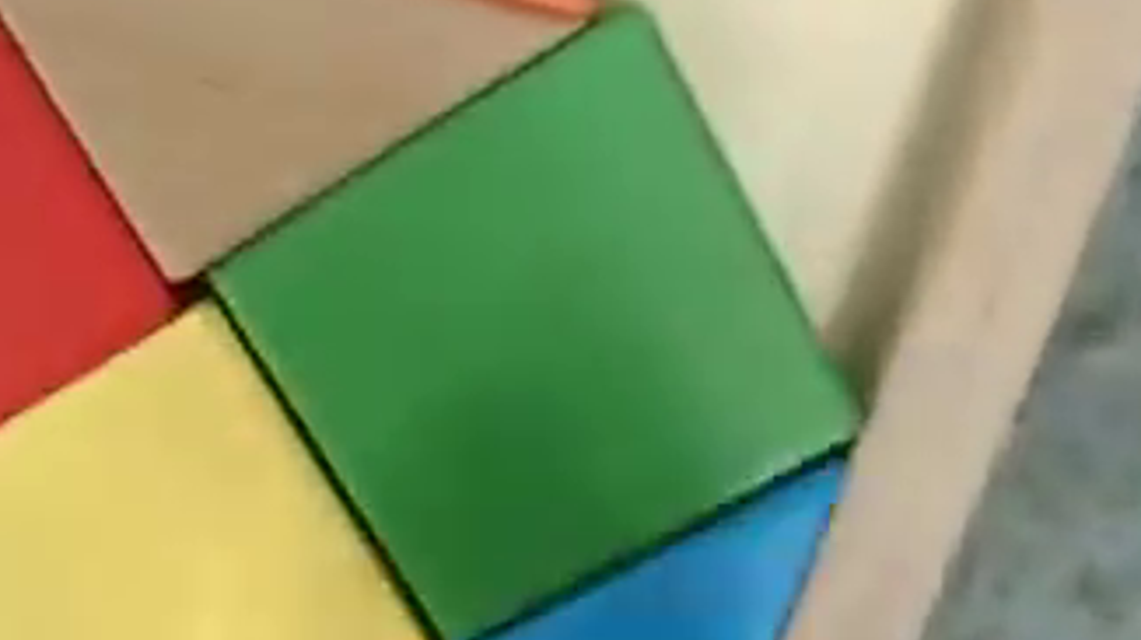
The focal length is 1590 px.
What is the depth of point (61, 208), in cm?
10.6
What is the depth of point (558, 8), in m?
0.10
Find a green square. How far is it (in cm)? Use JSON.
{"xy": [540, 340], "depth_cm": 10.8}
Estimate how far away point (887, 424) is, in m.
0.11
